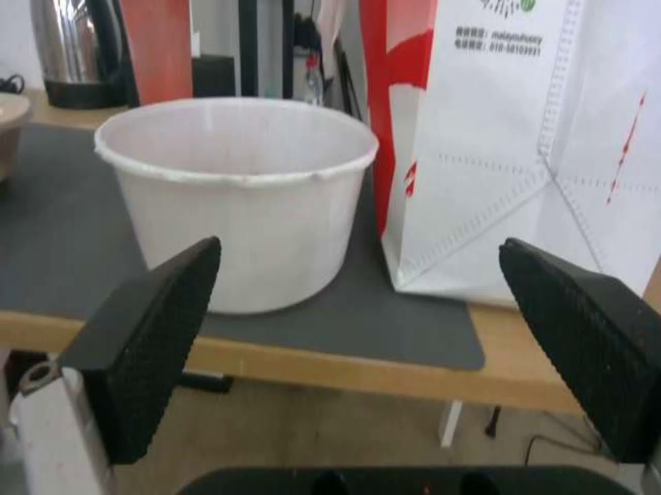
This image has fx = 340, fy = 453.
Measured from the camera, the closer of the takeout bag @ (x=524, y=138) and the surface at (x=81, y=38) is the takeout bag @ (x=524, y=138).
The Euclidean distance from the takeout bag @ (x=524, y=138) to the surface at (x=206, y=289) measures 22.4 centimeters.
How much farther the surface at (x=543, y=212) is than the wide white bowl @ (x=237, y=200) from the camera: 4.6 centimeters.
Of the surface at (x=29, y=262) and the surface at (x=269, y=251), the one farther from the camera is the surface at (x=29, y=262).
